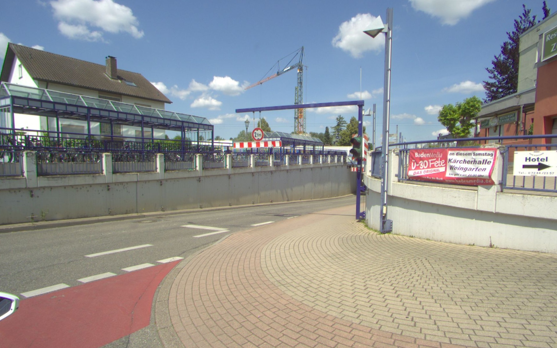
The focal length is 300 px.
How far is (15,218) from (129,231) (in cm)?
375

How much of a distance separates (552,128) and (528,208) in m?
8.86

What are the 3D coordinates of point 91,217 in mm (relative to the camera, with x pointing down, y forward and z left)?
(1611, 11629, 7239)

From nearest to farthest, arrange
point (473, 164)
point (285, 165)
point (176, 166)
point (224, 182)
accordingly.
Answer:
1. point (473, 164)
2. point (176, 166)
3. point (224, 182)
4. point (285, 165)

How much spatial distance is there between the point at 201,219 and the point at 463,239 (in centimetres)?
1006

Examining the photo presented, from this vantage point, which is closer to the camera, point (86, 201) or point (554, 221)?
point (554, 221)

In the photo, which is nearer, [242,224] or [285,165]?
[242,224]

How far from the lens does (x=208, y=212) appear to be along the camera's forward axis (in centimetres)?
1601

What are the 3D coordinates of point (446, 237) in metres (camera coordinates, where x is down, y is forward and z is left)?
(1.27, 6.11, -3.49)

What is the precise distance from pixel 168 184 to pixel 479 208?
13.2m

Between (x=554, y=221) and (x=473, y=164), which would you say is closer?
(x=554, y=221)

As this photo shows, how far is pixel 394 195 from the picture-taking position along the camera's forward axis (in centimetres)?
751

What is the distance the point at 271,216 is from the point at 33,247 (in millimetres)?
9550

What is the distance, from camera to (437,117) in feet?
84.0

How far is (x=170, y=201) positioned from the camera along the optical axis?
1504 centimetres

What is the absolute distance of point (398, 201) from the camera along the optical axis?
7.49m

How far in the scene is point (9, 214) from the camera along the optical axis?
9624 millimetres

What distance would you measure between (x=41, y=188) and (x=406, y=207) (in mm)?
11686

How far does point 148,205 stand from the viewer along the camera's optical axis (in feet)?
45.9

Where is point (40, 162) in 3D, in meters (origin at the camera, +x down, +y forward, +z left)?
(-0.39, 10.52, 8.25)

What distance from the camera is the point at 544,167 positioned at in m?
4.77

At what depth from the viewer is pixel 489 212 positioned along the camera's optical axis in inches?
209

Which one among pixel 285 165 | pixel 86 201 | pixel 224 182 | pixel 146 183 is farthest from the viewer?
pixel 285 165
